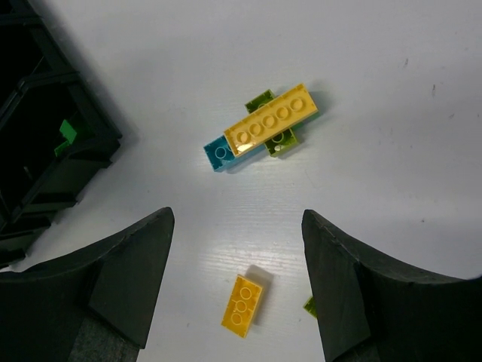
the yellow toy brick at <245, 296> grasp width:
1.2 inches
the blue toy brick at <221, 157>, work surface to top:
1.0 inches
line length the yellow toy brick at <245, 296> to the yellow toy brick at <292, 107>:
8.2 inches
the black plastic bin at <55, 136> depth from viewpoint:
17.8 inches
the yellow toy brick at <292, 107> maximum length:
3.7 inches
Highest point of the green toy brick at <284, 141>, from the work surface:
0.9 inches
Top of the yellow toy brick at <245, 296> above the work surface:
0.8 inches
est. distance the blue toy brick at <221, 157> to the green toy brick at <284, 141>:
2.8 inches
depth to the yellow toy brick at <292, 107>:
11.6 inches
